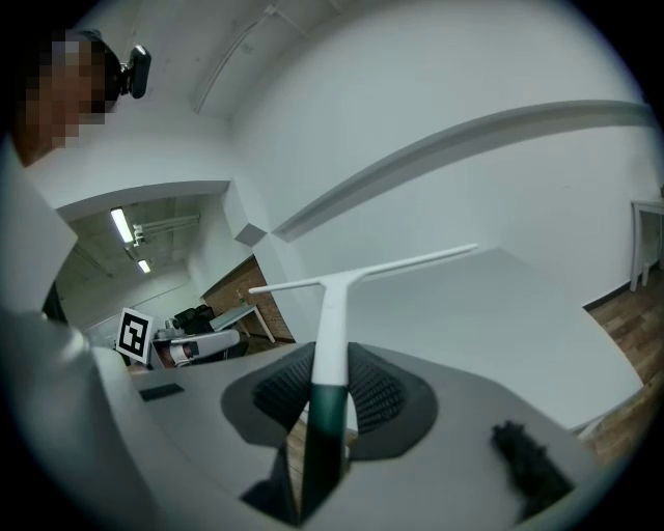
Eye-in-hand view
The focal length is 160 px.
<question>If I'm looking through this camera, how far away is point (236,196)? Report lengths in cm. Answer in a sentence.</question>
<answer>Along the camera's viewing axis, point (236,196) is 130.2 centimetres out.</answer>
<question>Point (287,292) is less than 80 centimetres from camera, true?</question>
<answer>Nope.</answer>
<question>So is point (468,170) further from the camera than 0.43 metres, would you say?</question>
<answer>Yep.</answer>
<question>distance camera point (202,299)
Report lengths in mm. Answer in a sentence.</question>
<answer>Point (202,299) appears at a camera distance of 3940 millimetres.</answer>
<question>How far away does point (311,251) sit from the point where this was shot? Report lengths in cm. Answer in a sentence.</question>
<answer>The depth of point (311,251) is 142.7 centimetres.</answer>
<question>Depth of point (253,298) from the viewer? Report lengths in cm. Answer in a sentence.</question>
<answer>Measured from the camera, point (253,298) is 229.4 centimetres away.</answer>
